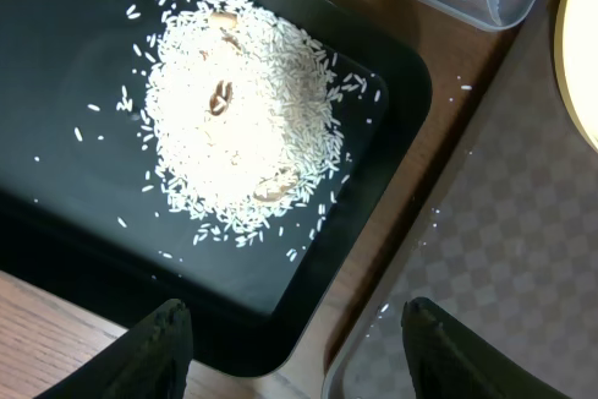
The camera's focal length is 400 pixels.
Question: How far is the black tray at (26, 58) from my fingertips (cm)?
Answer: 21.3

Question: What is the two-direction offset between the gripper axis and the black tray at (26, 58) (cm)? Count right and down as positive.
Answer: [-14.6, -3.7]

